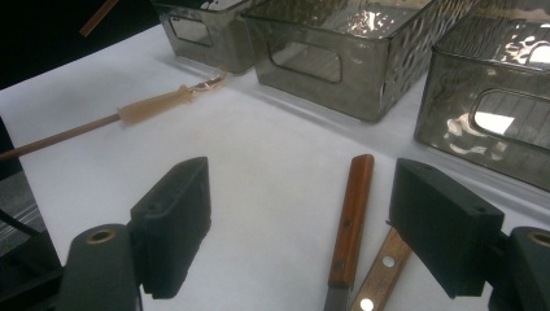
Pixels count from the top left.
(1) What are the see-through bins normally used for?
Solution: Storing and organizing small items
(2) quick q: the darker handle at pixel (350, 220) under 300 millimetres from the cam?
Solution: Yes.
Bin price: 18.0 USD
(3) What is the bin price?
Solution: 18.0 USD
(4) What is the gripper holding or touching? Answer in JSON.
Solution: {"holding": null, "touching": null}
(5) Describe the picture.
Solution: A robot gripper's two dark fingers are over a white table with wooden-handled tools, a stick with a tan wrapped end, and smoky transparent bins.
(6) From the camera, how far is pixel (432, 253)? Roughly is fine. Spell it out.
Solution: Seventy-eight millimetres.
